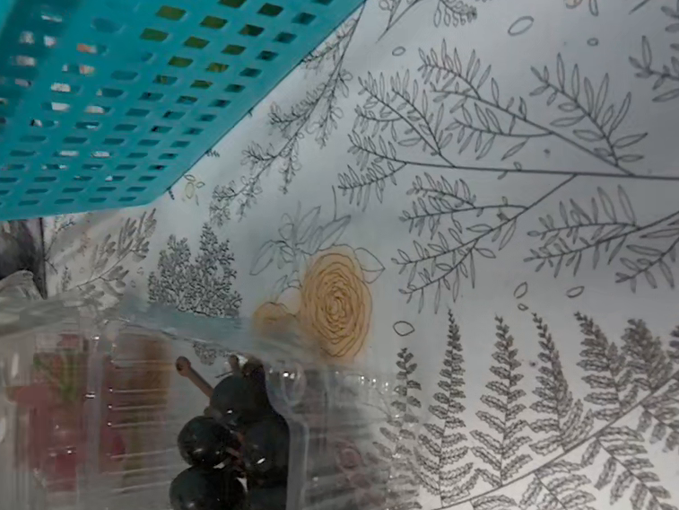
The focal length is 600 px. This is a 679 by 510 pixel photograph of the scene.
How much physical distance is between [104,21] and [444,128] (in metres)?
0.10

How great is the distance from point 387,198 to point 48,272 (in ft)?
1.04

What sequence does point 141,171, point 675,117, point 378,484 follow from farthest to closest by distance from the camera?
point 141,171 → point 378,484 → point 675,117

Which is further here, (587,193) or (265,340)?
(265,340)

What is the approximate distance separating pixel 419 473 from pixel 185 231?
0.17 m

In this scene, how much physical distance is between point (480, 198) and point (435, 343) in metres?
0.04

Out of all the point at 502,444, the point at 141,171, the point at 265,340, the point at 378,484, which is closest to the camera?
the point at 502,444

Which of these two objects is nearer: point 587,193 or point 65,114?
point 587,193

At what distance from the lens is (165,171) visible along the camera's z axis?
0.975ft

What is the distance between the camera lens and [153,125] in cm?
25.3

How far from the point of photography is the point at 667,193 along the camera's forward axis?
137mm

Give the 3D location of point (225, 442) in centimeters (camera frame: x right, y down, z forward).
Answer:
(-4.0, 6.4, 22.1)

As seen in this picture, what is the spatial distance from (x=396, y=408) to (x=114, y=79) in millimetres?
134

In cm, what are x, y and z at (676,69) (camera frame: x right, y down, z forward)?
(8.1, -4.1, 13.9)

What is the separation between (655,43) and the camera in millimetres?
144

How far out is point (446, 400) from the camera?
7.17 inches

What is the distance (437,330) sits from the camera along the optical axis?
18.7cm

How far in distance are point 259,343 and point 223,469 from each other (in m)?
0.05

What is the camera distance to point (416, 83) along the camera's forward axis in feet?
0.67

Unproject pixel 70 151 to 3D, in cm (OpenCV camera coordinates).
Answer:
(-9.6, -3.3, 25.2)

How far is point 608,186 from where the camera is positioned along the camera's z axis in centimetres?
14.9

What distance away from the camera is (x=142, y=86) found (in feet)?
0.74

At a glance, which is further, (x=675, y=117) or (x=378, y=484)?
(x=378, y=484)
